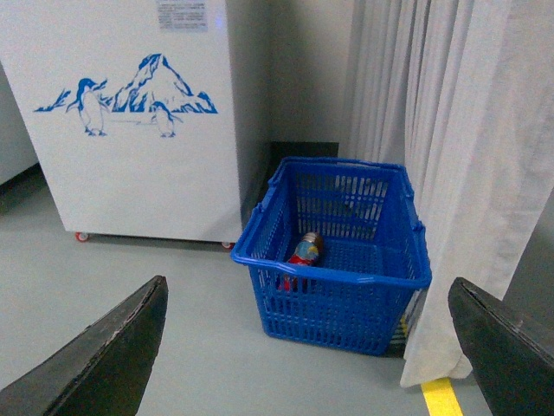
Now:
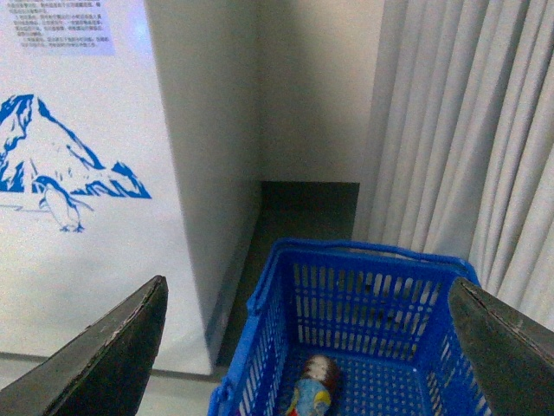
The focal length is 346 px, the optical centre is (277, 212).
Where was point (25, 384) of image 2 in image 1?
on the gripper
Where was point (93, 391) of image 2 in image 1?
on the gripper
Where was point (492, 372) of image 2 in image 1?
on the gripper
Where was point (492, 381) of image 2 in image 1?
on the gripper
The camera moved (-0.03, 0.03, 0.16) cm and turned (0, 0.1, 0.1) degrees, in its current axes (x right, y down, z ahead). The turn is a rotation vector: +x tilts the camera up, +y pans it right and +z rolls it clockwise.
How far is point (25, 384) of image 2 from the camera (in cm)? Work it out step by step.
In image 1: it moves with the camera, so can't triangulate
Estimated depth ~ 6.1 cm
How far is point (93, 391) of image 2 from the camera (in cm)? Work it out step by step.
In image 1: it moves with the camera, so can't triangulate
Estimated depth ~ 6.5 cm
